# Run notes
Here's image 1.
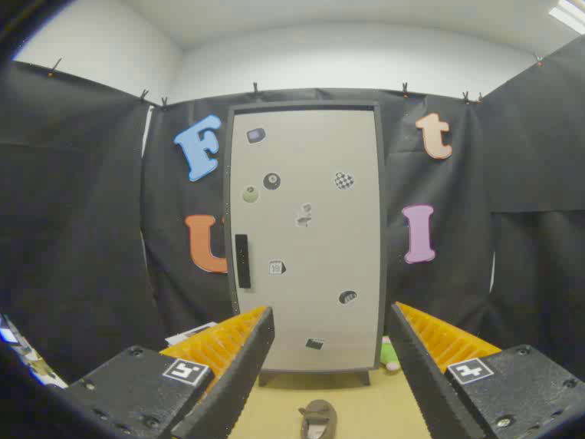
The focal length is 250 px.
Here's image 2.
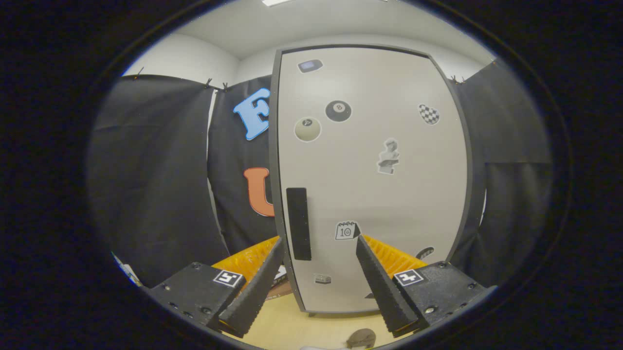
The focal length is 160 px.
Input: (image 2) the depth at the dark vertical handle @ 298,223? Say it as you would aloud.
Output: twenty-six centimetres
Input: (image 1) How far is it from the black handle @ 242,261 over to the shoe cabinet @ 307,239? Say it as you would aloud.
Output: sixteen centimetres
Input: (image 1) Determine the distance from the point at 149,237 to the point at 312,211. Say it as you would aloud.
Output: one hundred one centimetres
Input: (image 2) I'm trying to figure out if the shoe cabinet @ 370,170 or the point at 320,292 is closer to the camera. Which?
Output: the shoe cabinet @ 370,170
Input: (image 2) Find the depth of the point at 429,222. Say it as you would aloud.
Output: twenty-three centimetres
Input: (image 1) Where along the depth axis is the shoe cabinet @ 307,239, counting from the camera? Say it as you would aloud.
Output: fifty-six centimetres
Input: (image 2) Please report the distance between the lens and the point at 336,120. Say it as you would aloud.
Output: twenty-three centimetres
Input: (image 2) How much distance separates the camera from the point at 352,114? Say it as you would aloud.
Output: twenty-three centimetres
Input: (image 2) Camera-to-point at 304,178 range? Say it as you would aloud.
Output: twenty-five centimetres
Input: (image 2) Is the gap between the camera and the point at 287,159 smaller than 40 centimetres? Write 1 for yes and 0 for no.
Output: 1
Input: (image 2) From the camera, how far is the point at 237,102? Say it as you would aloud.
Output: eighty-eight centimetres
